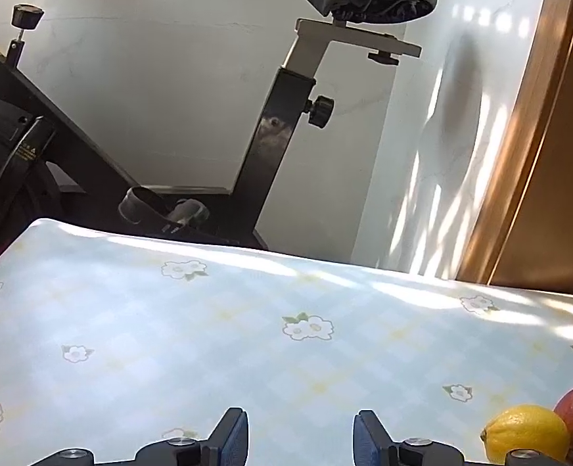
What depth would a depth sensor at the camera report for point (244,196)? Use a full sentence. The distance from the camera to point (244,196) is 85.9 centimeters.
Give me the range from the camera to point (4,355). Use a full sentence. The scene depth at point (4,355) is 33.1 centimeters.
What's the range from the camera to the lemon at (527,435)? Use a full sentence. Judging by eye, the lemon at (527,435) is 27.8 centimeters from the camera.
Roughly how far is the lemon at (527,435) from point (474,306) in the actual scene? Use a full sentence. The lemon at (527,435) and point (474,306) are 22.9 centimeters apart.
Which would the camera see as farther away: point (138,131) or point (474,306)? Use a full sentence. Depth comparison of point (138,131) and point (474,306): the farther is point (138,131).
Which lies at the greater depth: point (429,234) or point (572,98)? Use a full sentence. Comparing point (429,234) with point (572,98), the object at greater depth is point (429,234).
